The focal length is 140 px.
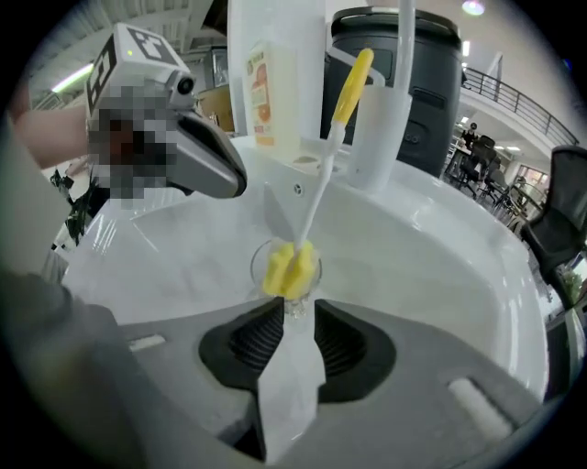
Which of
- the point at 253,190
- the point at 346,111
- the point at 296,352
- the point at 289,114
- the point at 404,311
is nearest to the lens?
the point at 346,111

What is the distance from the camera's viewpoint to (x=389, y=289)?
5.85 inches

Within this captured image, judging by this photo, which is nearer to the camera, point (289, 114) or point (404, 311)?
point (404, 311)

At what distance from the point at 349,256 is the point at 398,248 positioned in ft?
0.234

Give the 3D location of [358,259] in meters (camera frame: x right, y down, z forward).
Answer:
(0.086, 0.040, 0.178)

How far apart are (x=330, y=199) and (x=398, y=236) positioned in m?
0.097

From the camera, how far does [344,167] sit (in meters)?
0.209

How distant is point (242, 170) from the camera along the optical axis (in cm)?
10.9

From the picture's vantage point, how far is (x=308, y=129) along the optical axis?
48.3cm

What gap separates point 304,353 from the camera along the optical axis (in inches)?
6.38

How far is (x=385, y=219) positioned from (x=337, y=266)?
0.109 m

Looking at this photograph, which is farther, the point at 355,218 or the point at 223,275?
the point at 223,275

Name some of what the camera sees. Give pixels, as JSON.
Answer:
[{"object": "brush", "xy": [314, 197]}, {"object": "clear cup", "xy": [259, 268]}]

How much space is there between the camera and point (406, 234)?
11.8 centimetres

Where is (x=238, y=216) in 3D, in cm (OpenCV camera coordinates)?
(-12.5, -3.0, 28.7)

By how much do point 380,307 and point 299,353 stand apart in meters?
0.133

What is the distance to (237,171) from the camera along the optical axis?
4.10 inches

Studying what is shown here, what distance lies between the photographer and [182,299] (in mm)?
200
